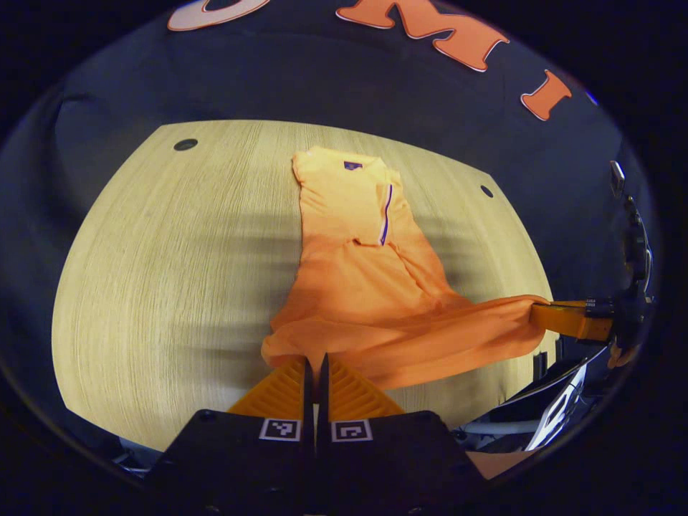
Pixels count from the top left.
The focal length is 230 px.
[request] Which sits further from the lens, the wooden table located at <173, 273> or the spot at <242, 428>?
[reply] The wooden table located at <173, 273>.
